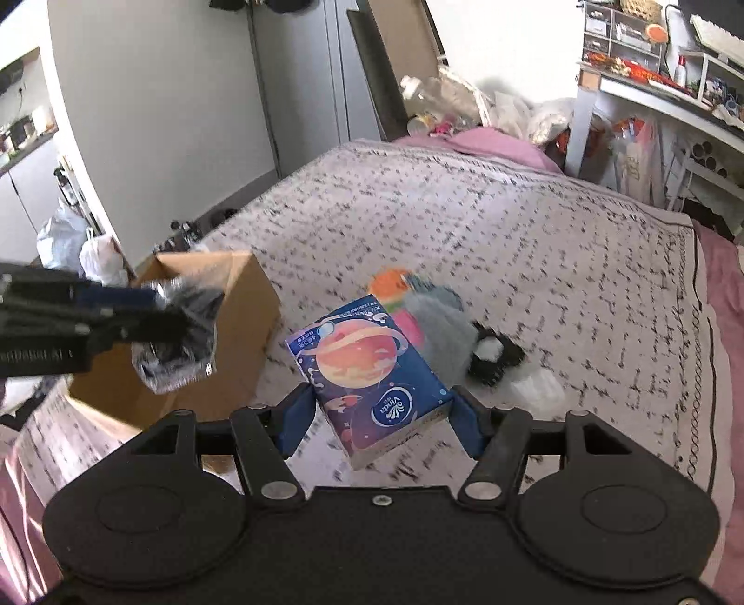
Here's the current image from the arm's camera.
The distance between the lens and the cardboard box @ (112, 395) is 28.0 cm.
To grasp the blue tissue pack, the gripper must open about 4.5 cm.
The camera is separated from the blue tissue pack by 13.3 cm.
